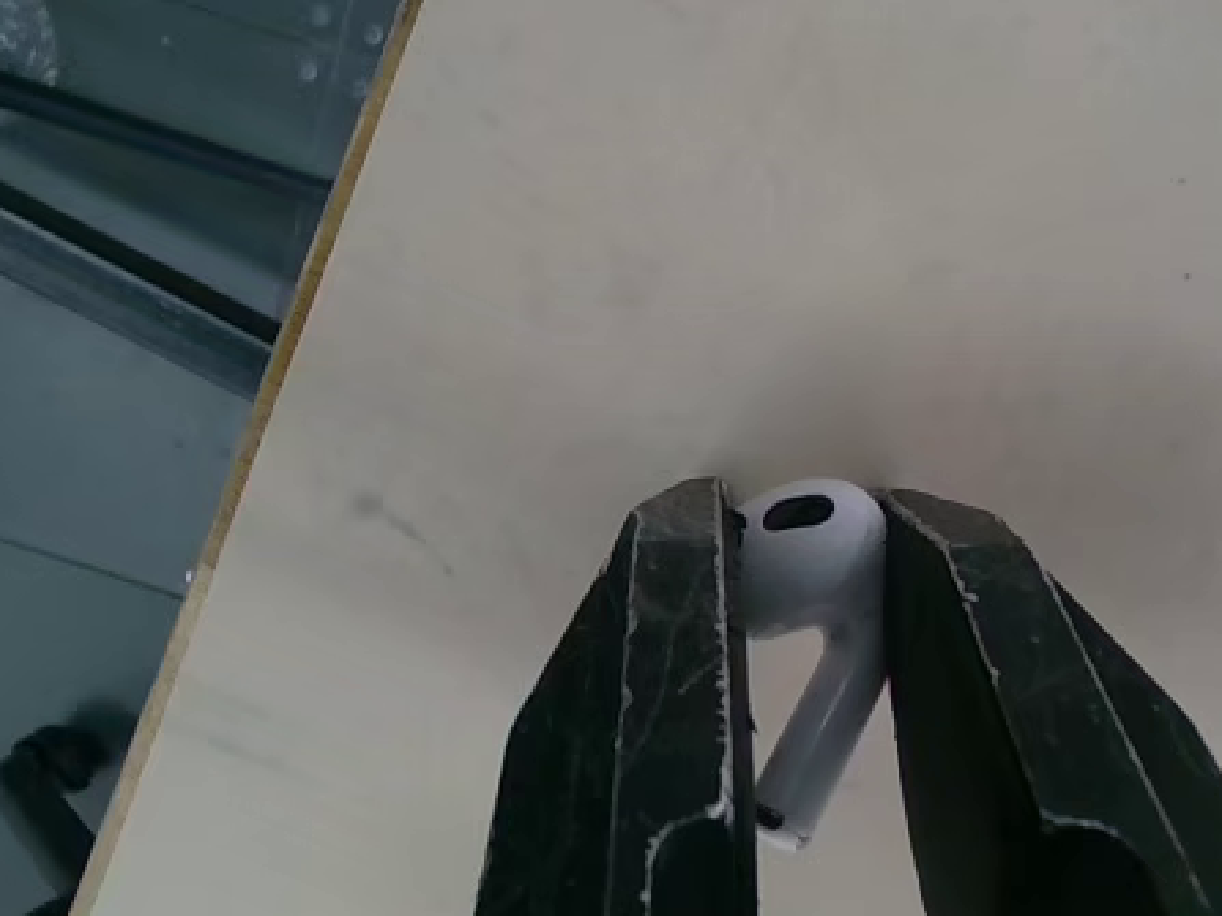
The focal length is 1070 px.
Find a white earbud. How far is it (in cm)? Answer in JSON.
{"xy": [816, 534], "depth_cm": 9.7}
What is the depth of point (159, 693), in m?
0.112
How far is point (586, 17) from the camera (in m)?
0.093
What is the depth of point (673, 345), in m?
0.099
